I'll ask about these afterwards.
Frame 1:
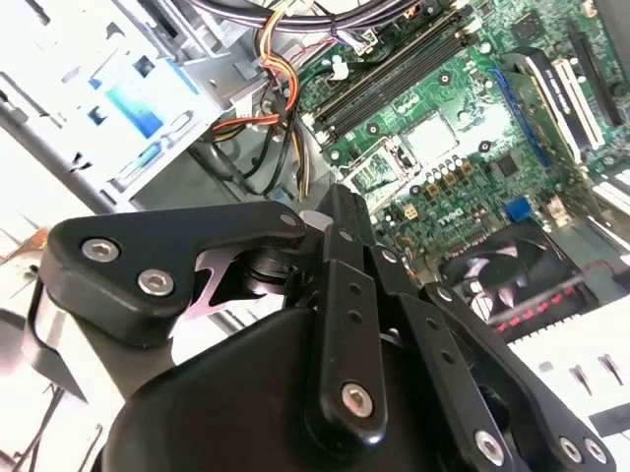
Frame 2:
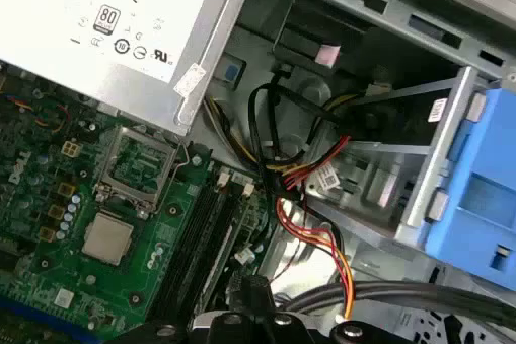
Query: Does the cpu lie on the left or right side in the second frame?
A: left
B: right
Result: A: left
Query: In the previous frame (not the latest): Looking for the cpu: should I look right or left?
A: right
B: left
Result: A: right
